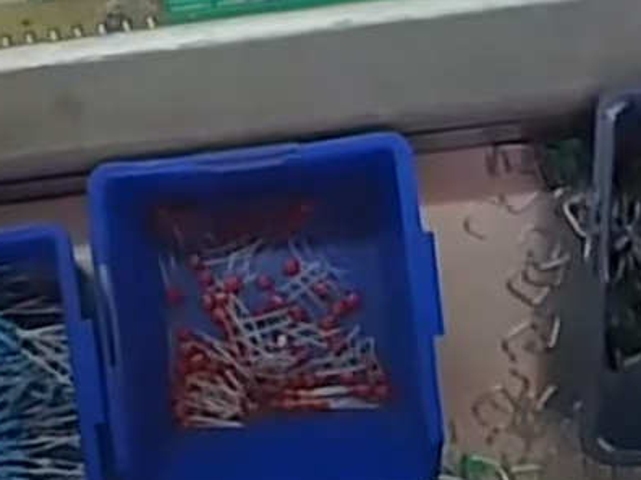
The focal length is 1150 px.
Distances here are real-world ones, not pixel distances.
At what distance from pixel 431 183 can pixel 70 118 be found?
0.15 m

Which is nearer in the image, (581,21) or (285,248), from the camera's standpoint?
(581,21)

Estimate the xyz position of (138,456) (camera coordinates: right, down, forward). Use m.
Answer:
(-0.068, 0.081, 0.424)

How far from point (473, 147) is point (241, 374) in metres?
0.13

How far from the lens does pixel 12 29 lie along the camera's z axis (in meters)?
0.54

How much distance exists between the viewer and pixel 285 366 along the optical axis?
18.63 inches

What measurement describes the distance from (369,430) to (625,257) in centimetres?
12.2

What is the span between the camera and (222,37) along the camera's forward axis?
1.407 ft

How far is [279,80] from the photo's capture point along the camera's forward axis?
1.409 ft

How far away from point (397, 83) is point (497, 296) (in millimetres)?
106

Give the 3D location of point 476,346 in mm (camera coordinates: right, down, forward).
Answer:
(64, 44, 478)

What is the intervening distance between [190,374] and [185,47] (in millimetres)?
136

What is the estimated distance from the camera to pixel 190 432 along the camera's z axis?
1.547 feet

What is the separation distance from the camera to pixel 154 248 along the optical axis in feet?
1.57

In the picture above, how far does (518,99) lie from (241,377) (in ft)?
0.52

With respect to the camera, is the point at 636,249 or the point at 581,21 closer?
the point at 581,21

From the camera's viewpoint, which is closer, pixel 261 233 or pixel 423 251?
pixel 423 251

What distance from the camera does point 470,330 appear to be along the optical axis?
1.568 ft

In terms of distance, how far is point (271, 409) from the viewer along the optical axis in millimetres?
476

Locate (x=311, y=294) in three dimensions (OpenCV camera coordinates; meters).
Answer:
(-0.004, 0.023, 0.474)

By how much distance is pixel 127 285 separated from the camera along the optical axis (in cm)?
42.6
